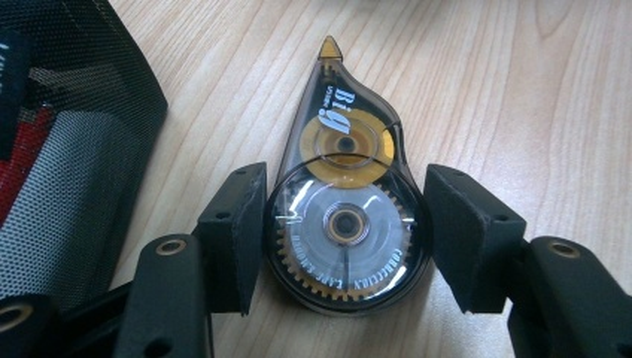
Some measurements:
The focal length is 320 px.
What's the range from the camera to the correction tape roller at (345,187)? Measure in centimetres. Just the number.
8.7
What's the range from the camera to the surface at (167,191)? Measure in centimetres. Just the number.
11.5
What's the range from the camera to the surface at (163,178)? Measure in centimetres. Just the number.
11.7
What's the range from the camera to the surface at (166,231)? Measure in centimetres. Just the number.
10.9
